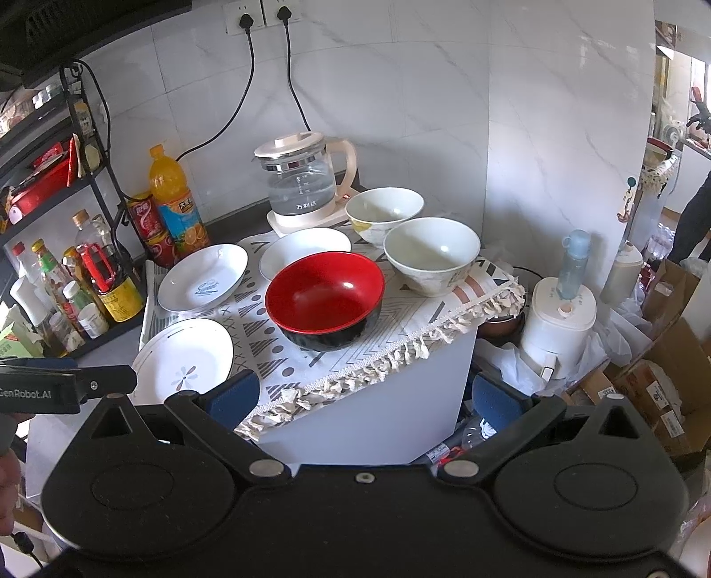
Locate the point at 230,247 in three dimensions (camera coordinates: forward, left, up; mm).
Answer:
(659, 285, 95)

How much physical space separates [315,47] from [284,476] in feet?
2.815

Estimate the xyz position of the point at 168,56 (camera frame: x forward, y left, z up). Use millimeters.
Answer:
(475, 418, 503)

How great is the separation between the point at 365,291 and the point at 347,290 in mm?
37

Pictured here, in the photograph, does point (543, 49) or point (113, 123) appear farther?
point (543, 49)

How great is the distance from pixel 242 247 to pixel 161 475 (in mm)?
707

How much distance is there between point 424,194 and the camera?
107.0cm

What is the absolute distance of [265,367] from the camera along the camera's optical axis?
46.1 centimetres

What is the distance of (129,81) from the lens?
459mm

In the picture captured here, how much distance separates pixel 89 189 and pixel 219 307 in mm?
432

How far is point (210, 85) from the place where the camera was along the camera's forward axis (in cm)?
56.8

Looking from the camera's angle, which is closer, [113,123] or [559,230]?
[113,123]

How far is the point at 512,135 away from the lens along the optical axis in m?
0.974

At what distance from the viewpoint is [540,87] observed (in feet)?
2.539

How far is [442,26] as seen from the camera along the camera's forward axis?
28.79 inches

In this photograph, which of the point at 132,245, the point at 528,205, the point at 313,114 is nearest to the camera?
the point at 132,245

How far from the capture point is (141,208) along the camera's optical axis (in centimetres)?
58.5

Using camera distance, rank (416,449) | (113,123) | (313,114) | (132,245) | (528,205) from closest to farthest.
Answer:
(113,123) → (132,245) → (313,114) → (416,449) → (528,205)

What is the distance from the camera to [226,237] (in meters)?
0.752

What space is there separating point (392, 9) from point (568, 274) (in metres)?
0.865

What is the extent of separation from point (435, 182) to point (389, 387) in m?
0.750

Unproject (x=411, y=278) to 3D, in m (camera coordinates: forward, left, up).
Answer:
(0.484, -0.068, 0.021)

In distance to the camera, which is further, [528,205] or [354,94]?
[528,205]
